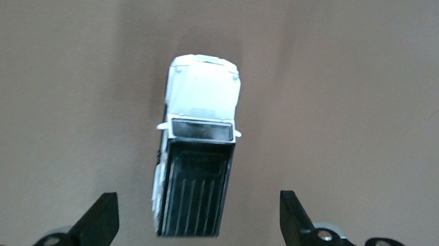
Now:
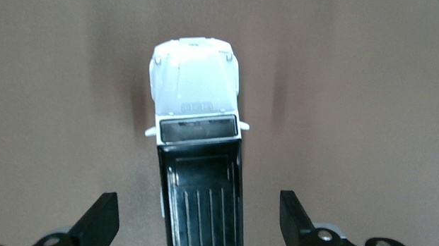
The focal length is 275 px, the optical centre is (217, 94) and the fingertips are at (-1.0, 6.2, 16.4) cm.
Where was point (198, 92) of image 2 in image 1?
[206, 101]
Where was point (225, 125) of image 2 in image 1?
[223, 130]
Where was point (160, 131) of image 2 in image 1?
[172, 127]
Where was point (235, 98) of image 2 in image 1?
[234, 109]
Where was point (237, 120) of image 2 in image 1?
[233, 128]
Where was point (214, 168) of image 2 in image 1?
[210, 163]
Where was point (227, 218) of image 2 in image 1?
[212, 205]
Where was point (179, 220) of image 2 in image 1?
[173, 202]
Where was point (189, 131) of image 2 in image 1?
[194, 130]
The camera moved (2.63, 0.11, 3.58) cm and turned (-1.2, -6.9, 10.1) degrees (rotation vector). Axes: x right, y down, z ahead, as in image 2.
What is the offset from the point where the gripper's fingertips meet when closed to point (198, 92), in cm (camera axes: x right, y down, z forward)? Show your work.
Match in image 1: (206, 101)
Lens distortion: small
Corrected for the turn = (206, 101) rotated by (1.2, 6.9, -10.1) degrees = (240, 94)
Disparity in x = 240 - 198 = 42 px
Pixels from centre = 240 - 217 = 23 px
Depth = (focal length × move right - pixels from centre × move ahead) / disparity = (275 × 2.63 - 23 × 3.58) / 42 = (723.25 - 82.34) / 42 = 640.91 / 42 = 15.3 cm
Right of the camera = (x - centre x) × depth / focal length = (198 - 217) × 15.3 / 275 = -1.1 cm
Down from the camera = (y - centre y) × depth / focal length = (92 - 94) × 15.3 / 275 = -0.1 cm
From the fingertips = (right, down, depth) - fingertips = (-1.1, -0.1, 15.3) - (-1.0, 6.2, 16.4) = (-0.1, -6.3, -1.1) cm
Between the fingers? no
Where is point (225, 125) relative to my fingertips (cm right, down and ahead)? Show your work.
Match in image 1: (223, 130)
Lens distortion: small
Corrected for the turn = (223, 130) rotated by (1.2, 6.9, -10.1) degrees = (262, 120)
Disparity in x = 262 - 225 = 37 px
Pixels from centre = 262 - 217 = 45 px
Depth = (focal length × move right - pixels from centre × move ahead) / disparity = (275 × 2.63 - 45 × 3.58) / 37 = (723.25 - 161.1) / 37 = 562.15 / 37 = 15.2 cm
Right of the camera = (x - centre x) × depth / focal length = (225 - 217) × 15.2 / 275 = 0.4 cm
Down from the camera = (y - centre y) × depth / focal length = (125 - 94) × 15.2 / 275 = 1.7 cm
From the fingertips = (right, down, depth) - fingertips = (0.4, 1.7, 15.2) - (-1.0, 6.2, 16.4) = (1.4, -4.5, -1.2) cm
Between the fingers? no
